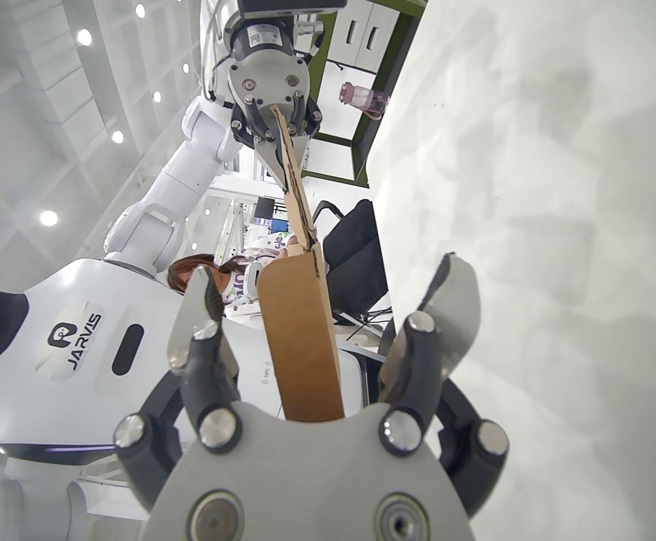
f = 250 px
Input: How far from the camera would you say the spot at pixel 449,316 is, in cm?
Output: 8.2 centimeters.
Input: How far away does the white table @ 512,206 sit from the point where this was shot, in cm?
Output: 21.6 centimeters.
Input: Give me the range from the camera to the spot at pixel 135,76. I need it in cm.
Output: 400.0 centimeters.
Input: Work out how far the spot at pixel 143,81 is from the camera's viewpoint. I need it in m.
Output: 4.168 meters.
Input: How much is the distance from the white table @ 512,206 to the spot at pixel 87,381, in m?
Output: 0.513 meters.
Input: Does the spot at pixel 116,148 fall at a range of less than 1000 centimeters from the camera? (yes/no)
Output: Yes.
